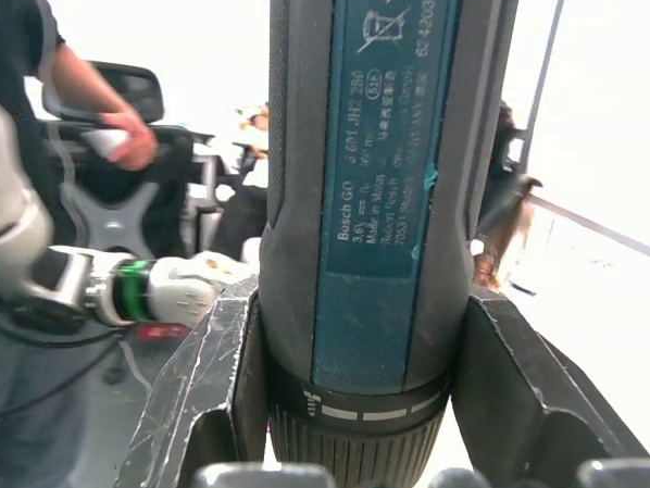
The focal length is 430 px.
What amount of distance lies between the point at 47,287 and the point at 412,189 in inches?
14.16

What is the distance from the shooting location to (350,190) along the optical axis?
61mm

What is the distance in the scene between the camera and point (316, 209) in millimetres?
63

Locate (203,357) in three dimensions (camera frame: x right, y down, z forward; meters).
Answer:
(-0.018, 0.017, 0.064)

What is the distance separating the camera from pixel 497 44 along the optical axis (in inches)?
2.29

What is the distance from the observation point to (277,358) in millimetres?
76

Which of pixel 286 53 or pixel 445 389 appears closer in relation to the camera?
pixel 286 53

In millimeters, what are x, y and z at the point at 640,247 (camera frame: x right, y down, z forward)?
(651, 7, 866)

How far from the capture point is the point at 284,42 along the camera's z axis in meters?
0.060

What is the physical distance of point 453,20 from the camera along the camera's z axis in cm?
5.5

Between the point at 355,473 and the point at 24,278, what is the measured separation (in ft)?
1.090

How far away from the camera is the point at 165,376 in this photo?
0.063 m

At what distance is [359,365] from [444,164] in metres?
0.035

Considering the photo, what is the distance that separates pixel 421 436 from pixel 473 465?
0.010 meters

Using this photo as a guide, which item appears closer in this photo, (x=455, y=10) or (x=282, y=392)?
(x=455, y=10)

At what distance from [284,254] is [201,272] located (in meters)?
0.352

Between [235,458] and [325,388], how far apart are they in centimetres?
1.9

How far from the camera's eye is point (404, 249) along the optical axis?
0.209 ft

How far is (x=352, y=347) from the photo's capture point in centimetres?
6.9

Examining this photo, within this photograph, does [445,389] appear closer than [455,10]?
No

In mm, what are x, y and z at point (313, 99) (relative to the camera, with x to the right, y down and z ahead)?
(-2, -20, 59)
